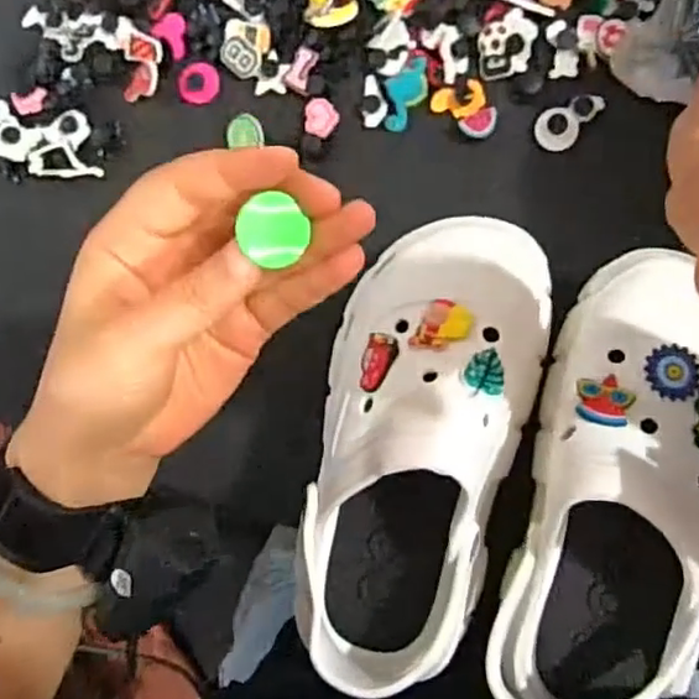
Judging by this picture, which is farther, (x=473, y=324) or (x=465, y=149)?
(x=465, y=149)

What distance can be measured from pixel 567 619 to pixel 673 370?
0.433ft

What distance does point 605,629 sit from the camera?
13.73 inches

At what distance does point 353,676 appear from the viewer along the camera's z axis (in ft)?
1.108

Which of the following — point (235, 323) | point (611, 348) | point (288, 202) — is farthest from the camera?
point (611, 348)

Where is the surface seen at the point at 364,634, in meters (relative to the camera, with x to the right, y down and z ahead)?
(0.008, 0.146, 0.372)

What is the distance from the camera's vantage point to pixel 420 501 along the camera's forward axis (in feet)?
1.243

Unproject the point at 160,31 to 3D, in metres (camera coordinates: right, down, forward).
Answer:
(-0.119, -0.201, 0.479)

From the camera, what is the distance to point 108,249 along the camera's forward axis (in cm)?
25.7

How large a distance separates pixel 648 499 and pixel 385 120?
0.273 meters

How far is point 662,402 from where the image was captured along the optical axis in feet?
1.078

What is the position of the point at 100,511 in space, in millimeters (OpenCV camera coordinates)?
(-99, 65, 298)

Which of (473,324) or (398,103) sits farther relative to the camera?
(398,103)

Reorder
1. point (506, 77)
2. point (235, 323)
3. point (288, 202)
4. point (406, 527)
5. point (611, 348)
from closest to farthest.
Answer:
point (288, 202)
point (235, 323)
point (611, 348)
point (406, 527)
point (506, 77)

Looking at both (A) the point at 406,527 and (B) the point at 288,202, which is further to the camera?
(A) the point at 406,527

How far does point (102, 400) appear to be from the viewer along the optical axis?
0.254m

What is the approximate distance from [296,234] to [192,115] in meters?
0.283

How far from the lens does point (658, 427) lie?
0.327 m

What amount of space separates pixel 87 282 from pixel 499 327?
187 millimetres

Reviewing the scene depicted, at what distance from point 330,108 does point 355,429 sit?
21.5 cm

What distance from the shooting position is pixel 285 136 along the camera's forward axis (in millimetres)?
462

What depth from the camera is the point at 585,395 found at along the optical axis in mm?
332

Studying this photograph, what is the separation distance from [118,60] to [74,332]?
30.1cm
